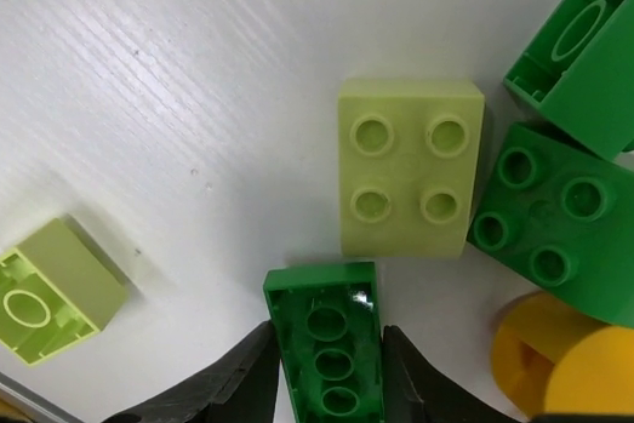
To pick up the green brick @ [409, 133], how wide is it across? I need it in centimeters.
3.1
